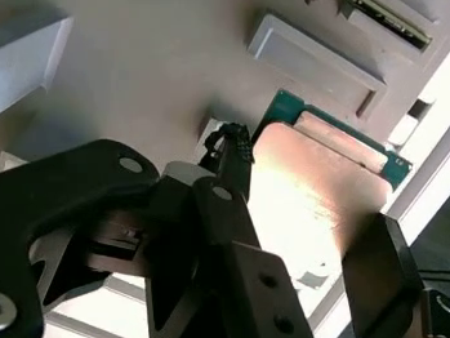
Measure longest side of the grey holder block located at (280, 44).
Approx. 5.7 centimetres.
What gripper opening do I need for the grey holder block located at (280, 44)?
Approx. 1.6 centimetres.
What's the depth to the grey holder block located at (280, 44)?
Approx. 20.0 centimetres.
